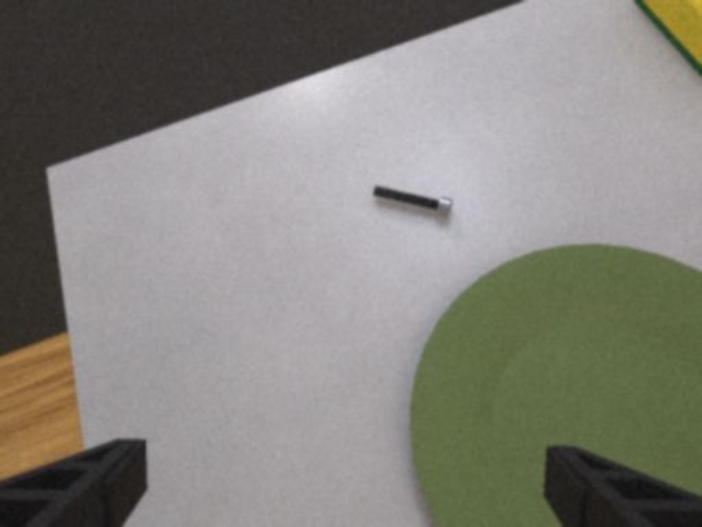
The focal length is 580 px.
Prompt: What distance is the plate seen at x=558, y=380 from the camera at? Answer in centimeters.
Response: 32 centimeters

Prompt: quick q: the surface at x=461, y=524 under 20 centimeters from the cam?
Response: no

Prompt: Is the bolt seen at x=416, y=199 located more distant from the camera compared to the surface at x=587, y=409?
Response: yes

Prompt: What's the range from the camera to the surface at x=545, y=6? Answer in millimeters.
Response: 453 millimeters

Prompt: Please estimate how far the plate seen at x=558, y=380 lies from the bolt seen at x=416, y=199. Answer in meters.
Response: 0.14 meters

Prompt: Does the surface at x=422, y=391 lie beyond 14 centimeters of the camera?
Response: yes

